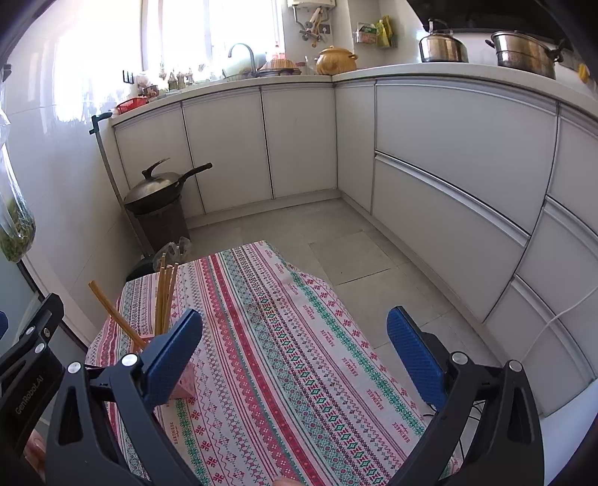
[request] Seen from the camera, which is farther off, the bare cloth located at [283, 359] or pixel [354, 153]?
[reply] Pixel [354, 153], I'd say.
[request] Farther one, pixel [483, 209] or pixel [132, 194]?
[reply] Pixel [132, 194], it's more distant.
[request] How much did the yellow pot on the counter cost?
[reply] I can't tell its price from the photo.
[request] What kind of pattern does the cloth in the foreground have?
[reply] It has colourful stripes filled with small decorative motifs.
[request] By what amount is pixel [337, 141] deeper than pixel [468, 336]?
[reply] Close to 62.9 centimeters.
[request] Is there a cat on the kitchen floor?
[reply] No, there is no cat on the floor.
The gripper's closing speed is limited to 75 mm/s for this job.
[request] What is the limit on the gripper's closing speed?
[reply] The gripper's closing speed is limited to 75 mm/s.
